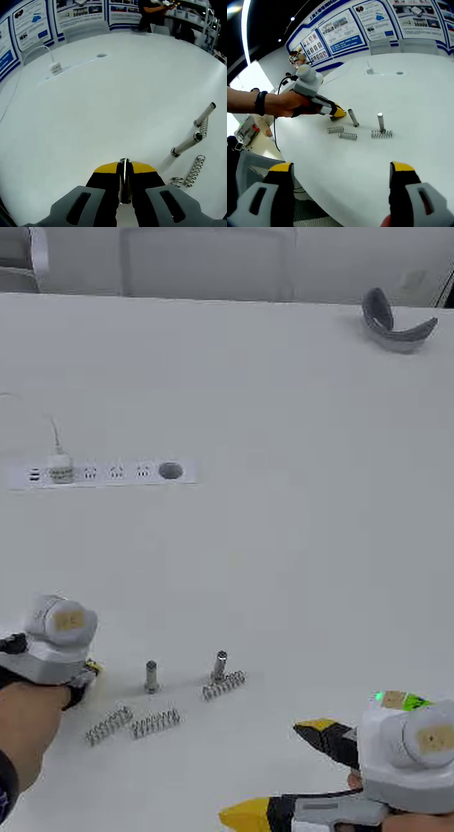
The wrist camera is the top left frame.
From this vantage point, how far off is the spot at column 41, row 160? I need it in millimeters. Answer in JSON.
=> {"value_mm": 122}
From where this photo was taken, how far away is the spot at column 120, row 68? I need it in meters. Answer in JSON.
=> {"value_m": 0.260}
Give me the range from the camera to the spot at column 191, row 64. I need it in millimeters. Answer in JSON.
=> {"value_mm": 309}
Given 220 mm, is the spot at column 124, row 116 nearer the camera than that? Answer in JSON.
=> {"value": true}
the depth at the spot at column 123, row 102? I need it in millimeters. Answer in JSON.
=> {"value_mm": 182}
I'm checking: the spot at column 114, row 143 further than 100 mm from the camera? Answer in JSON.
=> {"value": true}
